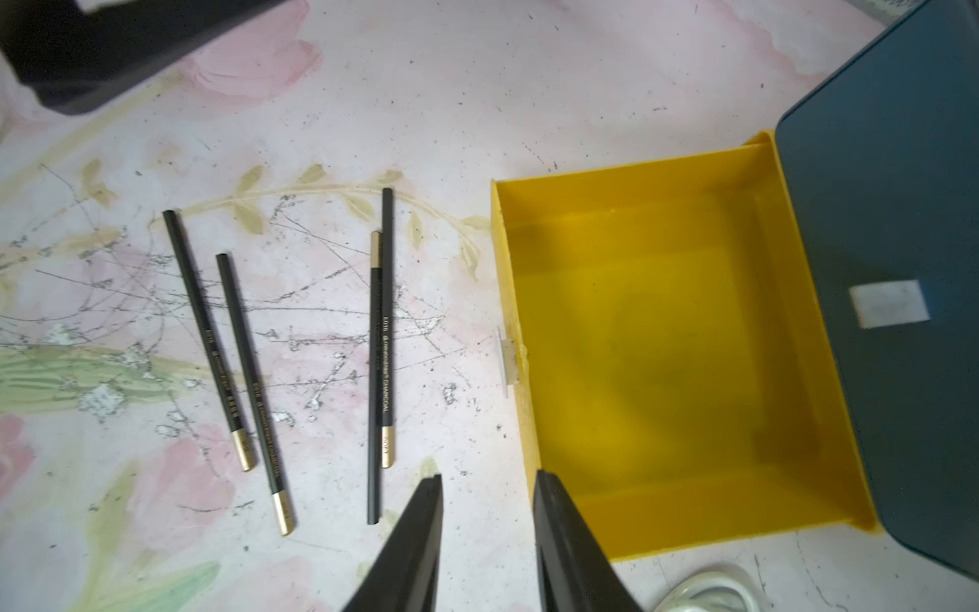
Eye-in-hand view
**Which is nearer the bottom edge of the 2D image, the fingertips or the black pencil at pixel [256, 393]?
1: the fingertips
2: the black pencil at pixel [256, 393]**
1

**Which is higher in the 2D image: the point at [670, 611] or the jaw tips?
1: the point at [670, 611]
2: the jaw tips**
2

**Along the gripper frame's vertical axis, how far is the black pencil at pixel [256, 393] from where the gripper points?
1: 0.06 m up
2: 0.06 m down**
2

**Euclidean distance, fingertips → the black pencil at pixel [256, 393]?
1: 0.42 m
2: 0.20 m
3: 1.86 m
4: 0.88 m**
2

